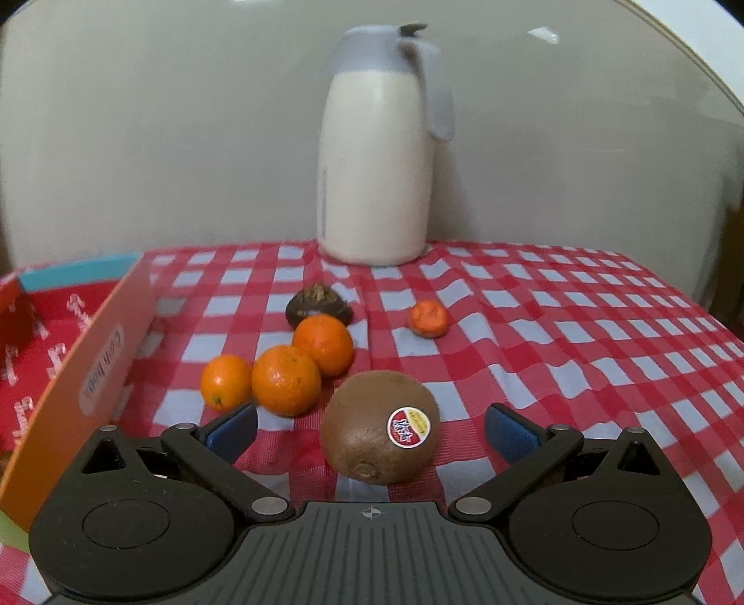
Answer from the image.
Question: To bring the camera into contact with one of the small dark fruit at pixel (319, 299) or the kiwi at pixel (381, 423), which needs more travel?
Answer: the small dark fruit

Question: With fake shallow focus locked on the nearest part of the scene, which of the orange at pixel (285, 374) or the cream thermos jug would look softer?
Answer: the cream thermos jug

